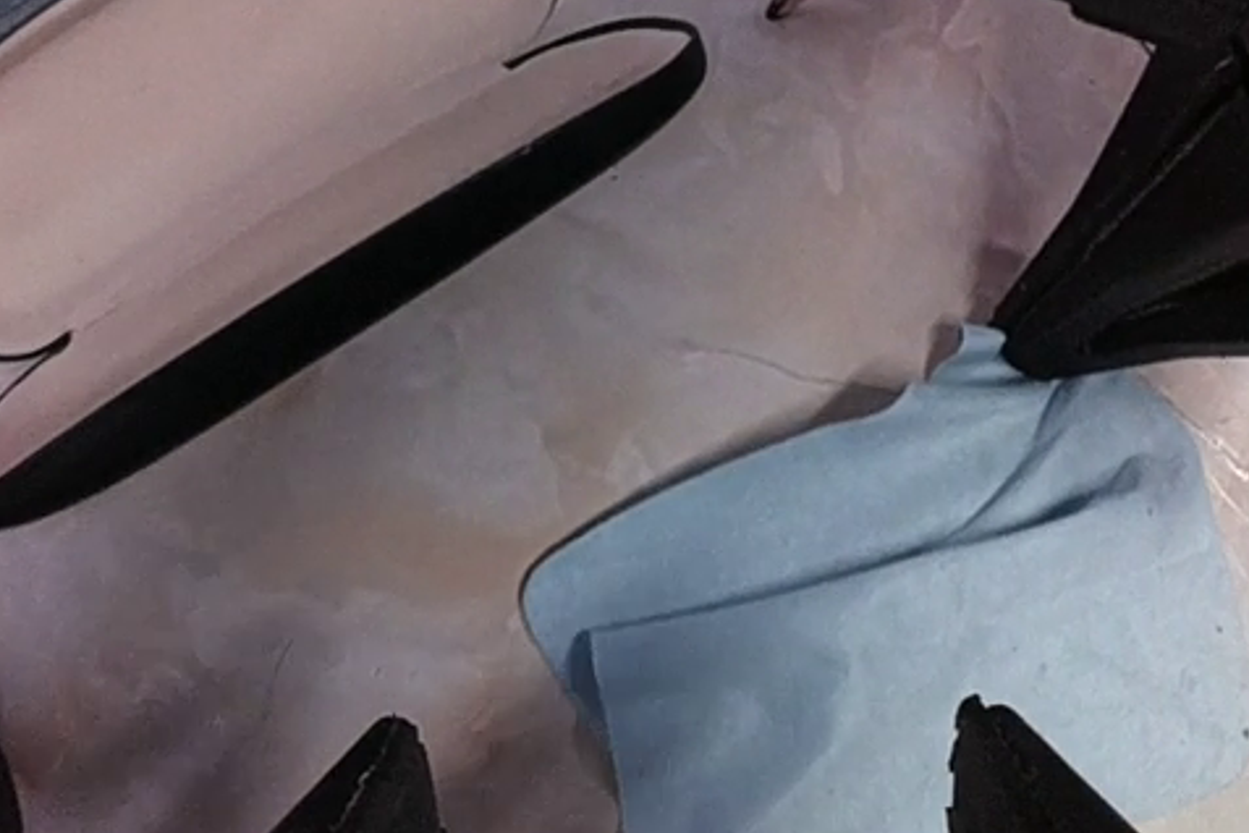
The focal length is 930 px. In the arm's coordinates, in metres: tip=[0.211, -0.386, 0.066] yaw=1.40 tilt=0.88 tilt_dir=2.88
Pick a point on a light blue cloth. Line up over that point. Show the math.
Light blue cloth: at (776, 629)
Going straight down, the gripper lands at: (659, 736)
Gap right in the image ~ 0.021 m
Gap up in the image ~ 0.019 m
Image right, in the arm's axes = (cos(yaw), sin(yaw)) = (cos(1.40), sin(1.40)) = (0.170, 0.985)
Image up, in the arm's axes = (-sin(yaw), cos(yaw)) = (-0.985, 0.170)
Move = gap right * image right + gap up * image up = 0.021 * (0.170, 0.985) + 0.019 * (-0.985, 0.170) = (-0.015, 0.024) m
Goal = tip + move = (0.211, -0.386) + (-0.015, 0.024) = (0.196, -0.362) m
Length of the move = sqrt((-0.015)**2 + 0.024**2) = 0.028 m
Lined up already (within 0.02 m)? 0.028 >= 0.02, so no
